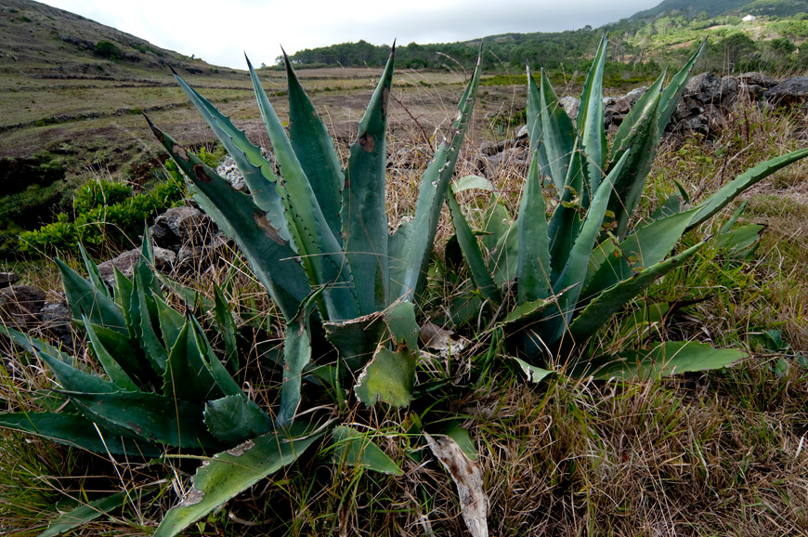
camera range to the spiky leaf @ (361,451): 1.39 m
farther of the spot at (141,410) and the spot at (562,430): the spot at (562,430)
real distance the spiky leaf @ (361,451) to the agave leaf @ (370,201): 0.71 m
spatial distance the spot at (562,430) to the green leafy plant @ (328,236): 0.94 m
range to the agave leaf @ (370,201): 1.49 m
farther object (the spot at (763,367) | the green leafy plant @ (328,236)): the spot at (763,367)
